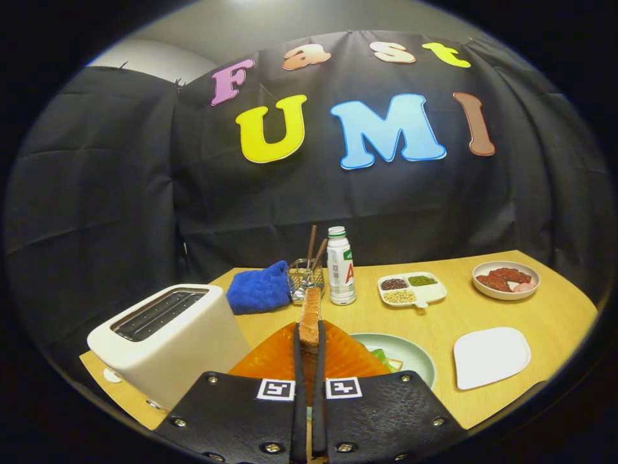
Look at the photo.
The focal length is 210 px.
What distance is the plate located at (x=416, y=358) from the camera at in cm? 21 centimeters
Would you say point (x=205, y=334) or point (x=434, y=210) is farther from the camera? Point (x=434, y=210)
Report the depth value at point (x=368, y=291). [cm] 51 centimeters
Which of point (x=374, y=191) and point (x=203, y=346) is at the front, depth-wise? Point (x=203, y=346)
What is the distance between the camera and point (x=228, y=282) in cm? 68 centimeters
